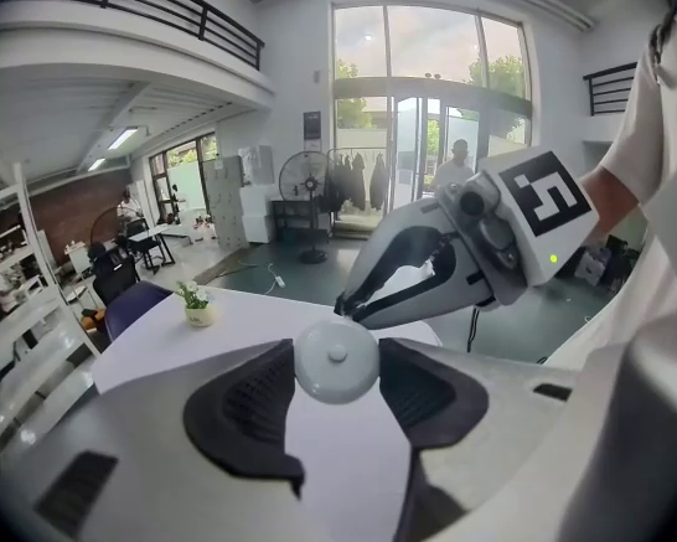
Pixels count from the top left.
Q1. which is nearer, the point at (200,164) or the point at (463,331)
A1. The point at (463,331).

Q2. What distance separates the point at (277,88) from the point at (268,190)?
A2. Approx. 200 cm.

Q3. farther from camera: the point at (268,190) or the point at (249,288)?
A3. The point at (268,190).

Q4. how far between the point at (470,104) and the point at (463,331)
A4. Approx. 372 cm.

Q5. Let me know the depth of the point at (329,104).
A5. Approx. 245 cm.

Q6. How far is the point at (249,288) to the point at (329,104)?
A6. Approx. 324 cm.

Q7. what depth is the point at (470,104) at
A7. Approx. 208 cm.

